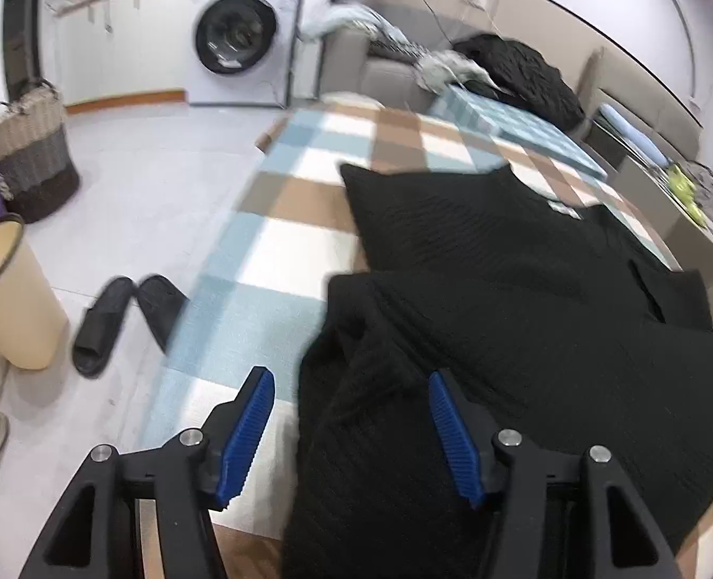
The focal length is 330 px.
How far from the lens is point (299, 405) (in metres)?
0.150

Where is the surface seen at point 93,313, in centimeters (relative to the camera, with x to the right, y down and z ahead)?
(-67.5, 6.0, 63.9)

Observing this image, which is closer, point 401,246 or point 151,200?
point 401,246

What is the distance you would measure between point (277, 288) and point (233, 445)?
14.0cm

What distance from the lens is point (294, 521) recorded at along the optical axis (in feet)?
0.348

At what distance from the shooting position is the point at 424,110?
1.564 metres

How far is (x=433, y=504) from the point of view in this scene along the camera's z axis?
11.1cm

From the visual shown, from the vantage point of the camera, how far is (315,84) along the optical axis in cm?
161.0

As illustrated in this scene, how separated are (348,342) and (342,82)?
5.685 ft

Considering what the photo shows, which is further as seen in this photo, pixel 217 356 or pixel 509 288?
pixel 509 288

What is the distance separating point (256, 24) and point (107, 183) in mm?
1199

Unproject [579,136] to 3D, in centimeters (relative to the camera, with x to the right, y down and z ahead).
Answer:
(195.1, -133.8, 213.4)

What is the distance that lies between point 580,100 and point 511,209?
300.2cm

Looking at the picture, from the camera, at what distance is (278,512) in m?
0.117

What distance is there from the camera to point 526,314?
0.653 ft

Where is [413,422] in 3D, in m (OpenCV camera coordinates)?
(0.026, 0.059, 0.135)

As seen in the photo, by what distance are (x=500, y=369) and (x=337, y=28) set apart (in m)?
1.744

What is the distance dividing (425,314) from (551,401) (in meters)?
0.093

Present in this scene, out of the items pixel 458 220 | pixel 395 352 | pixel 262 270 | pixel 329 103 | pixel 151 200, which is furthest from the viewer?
pixel 151 200

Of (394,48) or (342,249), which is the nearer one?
(342,249)

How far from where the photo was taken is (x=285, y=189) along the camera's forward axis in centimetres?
28.0

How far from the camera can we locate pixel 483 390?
158 mm

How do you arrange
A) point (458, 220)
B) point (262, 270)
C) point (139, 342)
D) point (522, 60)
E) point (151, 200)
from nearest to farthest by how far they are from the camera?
1. point (262, 270)
2. point (458, 220)
3. point (139, 342)
4. point (151, 200)
5. point (522, 60)
